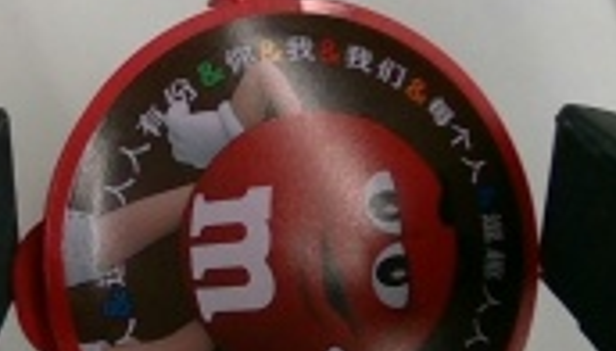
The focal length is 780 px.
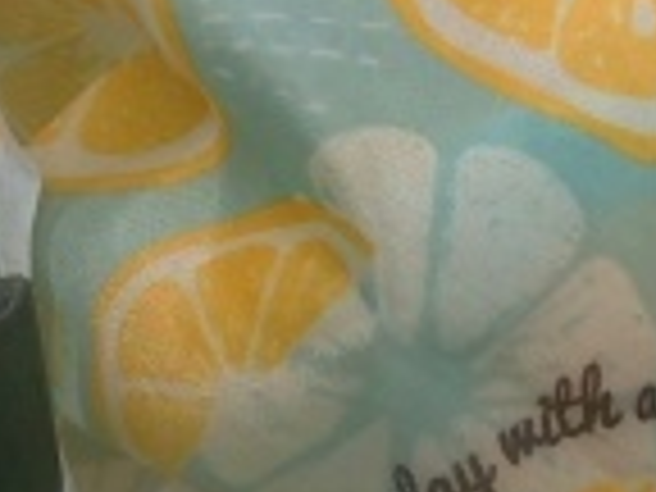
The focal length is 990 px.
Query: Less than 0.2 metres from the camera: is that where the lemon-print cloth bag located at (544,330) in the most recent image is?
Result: yes
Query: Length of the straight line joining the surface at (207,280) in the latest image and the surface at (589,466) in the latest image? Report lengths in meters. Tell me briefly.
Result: Just about 0.041 metres.
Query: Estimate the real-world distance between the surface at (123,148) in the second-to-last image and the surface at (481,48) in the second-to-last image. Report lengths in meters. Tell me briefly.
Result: Best guess: 0.137 metres.
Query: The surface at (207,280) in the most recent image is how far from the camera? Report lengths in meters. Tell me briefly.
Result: That's 0.099 metres.
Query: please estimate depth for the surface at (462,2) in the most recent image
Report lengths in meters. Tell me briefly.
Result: The surface at (462,2) in the most recent image sits about 0.094 metres away.
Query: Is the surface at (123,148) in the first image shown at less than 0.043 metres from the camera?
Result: no
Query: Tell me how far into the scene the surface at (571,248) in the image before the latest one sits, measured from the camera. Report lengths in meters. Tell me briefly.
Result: 0.095 metres, roughly.
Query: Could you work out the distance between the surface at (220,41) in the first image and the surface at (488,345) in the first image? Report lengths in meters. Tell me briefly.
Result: Around 0.044 metres, point to point.
